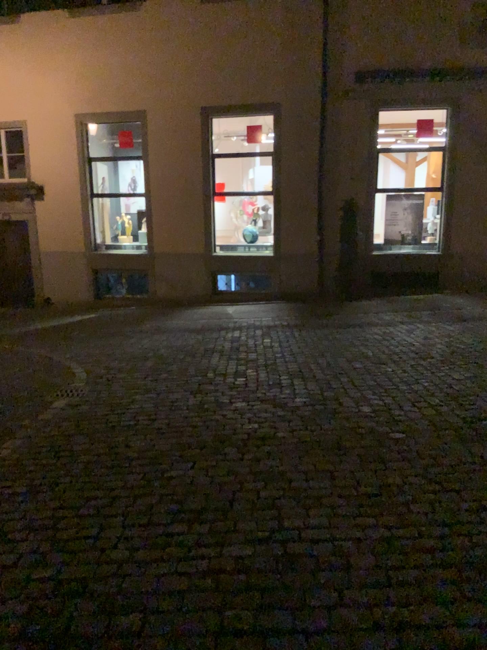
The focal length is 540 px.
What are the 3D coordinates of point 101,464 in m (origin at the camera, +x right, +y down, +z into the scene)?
(-1.01, 1.05, 3.89)

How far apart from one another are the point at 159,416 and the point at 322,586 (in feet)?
9.02

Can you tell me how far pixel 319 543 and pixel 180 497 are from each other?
0.97 m

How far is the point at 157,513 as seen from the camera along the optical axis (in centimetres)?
314

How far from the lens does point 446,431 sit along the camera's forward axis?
4.11 metres

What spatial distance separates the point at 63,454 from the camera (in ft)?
13.5

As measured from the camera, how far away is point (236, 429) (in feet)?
14.7

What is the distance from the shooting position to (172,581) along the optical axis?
8.16ft

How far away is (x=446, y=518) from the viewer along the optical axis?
9.51 feet

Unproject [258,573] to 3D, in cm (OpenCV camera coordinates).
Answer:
(7, 118, 250)

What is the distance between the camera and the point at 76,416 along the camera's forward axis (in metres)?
4.98

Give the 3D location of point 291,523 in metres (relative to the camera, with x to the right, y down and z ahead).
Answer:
(0.27, 1.11, 2.94)

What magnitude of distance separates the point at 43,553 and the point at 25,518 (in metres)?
0.45

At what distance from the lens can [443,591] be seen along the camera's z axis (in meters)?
2.31

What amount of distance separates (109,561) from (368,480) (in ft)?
5.35

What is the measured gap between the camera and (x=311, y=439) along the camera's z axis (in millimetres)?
4148
